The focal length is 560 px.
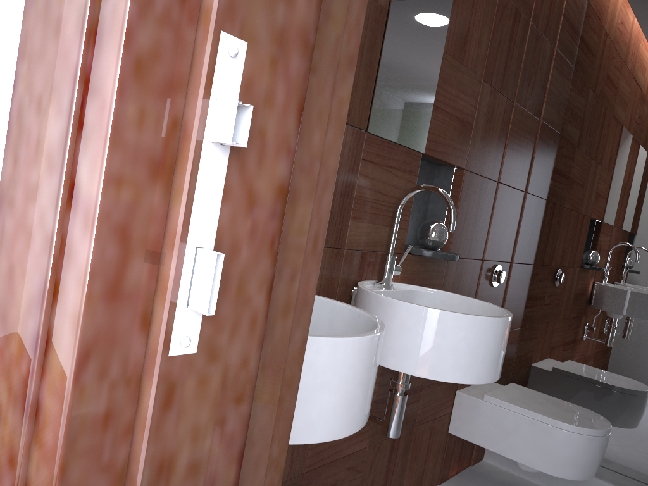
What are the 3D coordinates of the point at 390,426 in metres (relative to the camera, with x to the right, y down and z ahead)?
(0.18, 0.51, 1.55)

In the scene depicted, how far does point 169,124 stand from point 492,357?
1.27 meters

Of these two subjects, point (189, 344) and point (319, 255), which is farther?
point (319, 255)

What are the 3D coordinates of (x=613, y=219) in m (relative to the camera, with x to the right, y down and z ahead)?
(1.31, -0.11, 2.53)

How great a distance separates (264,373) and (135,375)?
104 millimetres

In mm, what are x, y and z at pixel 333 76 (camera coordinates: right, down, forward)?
(5, -98, 330)

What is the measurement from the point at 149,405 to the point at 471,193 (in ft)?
6.38

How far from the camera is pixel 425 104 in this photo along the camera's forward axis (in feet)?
5.56

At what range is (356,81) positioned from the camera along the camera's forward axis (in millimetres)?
1421

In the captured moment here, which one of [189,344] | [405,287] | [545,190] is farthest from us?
[545,190]

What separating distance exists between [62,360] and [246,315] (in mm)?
82

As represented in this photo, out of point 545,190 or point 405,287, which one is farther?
point 545,190

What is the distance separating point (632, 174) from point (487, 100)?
93cm

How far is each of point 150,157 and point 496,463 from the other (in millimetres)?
2777

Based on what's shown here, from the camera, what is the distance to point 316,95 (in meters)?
0.32

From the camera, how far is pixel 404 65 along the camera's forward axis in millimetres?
1566

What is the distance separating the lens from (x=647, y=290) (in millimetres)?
2433

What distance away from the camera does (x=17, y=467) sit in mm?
232

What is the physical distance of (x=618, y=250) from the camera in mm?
2511

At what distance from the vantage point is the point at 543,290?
2.70 meters

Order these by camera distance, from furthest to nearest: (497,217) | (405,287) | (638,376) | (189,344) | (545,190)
(545,190)
(638,376)
(497,217)
(405,287)
(189,344)

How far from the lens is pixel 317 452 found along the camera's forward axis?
159 cm

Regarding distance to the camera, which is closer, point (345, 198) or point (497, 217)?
point (345, 198)
